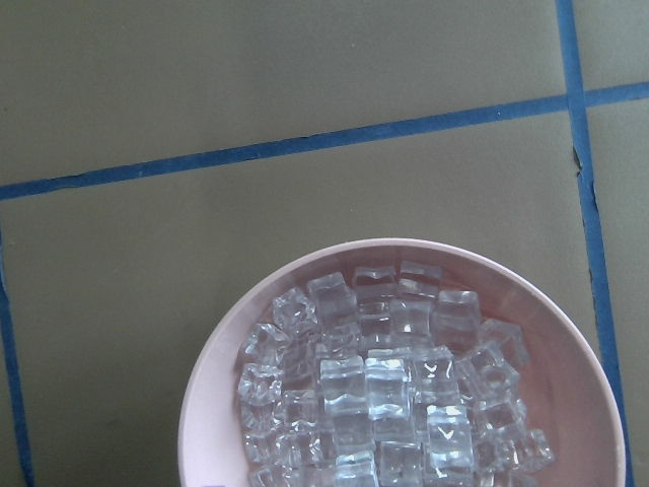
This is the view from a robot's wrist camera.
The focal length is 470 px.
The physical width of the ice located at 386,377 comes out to 2.1 centimetres.
